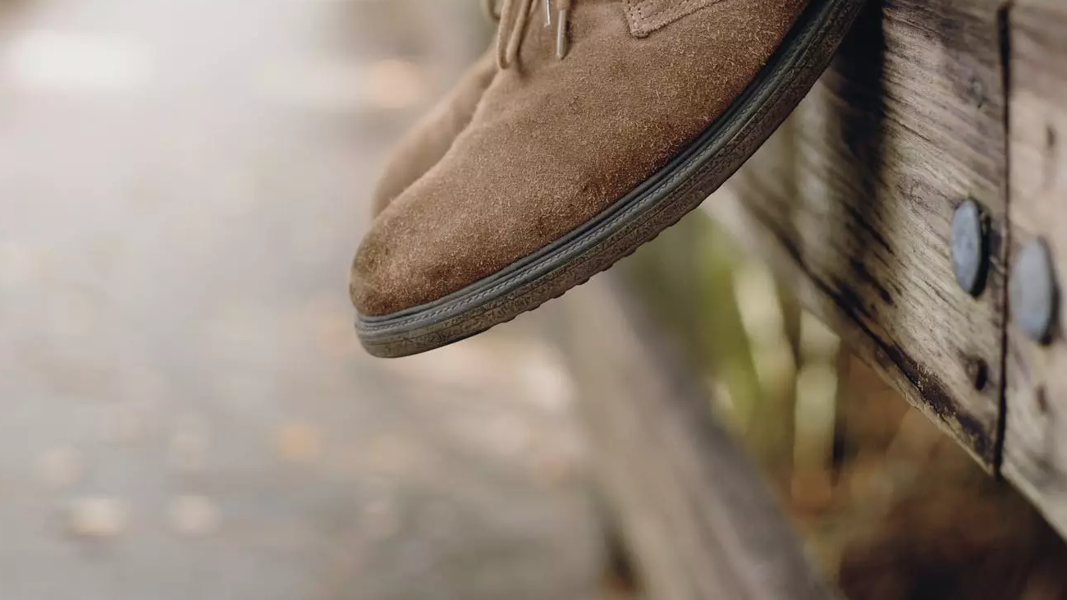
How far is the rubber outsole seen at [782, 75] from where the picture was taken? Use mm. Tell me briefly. 642 mm from the camera.
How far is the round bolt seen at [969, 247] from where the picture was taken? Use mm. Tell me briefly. 551 mm from the camera.
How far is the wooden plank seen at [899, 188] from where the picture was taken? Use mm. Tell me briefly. 610 mm from the camera.
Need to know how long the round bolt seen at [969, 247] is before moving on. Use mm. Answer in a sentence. It measures roughly 27 mm.
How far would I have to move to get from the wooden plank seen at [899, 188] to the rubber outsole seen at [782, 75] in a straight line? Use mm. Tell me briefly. Best guess: 57 mm.
